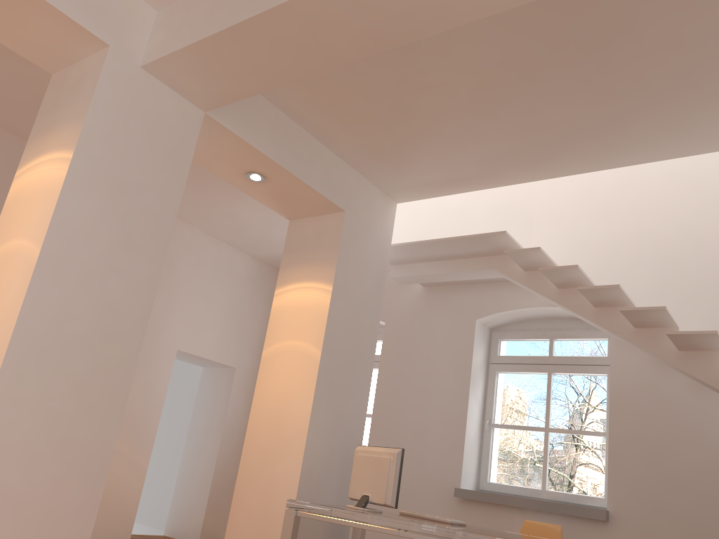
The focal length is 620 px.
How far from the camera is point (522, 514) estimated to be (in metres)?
5.35

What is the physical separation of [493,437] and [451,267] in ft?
5.75

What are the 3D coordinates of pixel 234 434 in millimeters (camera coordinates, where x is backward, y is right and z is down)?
(-7443, -1490, 1977)

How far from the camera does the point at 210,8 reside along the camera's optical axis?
3365mm

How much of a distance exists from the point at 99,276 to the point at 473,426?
157 inches

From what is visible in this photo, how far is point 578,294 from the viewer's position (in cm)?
504

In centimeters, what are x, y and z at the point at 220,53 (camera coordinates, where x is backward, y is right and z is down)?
(-340, -76, -118)

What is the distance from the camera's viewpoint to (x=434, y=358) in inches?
252

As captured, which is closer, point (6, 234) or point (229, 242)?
point (6, 234)

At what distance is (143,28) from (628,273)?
14.3 feet

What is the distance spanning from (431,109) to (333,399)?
229cm

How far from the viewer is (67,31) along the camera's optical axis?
135 inches

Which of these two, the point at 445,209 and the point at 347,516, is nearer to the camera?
the point at 347,516

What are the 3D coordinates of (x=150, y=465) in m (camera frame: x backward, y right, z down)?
(-8.36, -2.80, 2.63)

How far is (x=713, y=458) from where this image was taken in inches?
184

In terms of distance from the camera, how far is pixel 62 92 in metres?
3.65

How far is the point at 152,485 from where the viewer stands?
323 inches

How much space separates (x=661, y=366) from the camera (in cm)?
512

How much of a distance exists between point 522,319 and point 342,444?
2448 millimetres

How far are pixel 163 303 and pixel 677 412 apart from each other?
5.06 meters

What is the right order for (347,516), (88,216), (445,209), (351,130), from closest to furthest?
(88,216), (347,516), (351,130), (445,209)

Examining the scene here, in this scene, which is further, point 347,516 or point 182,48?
point 347,516

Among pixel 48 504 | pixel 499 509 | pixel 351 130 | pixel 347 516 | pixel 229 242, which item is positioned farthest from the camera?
pixel 229 242
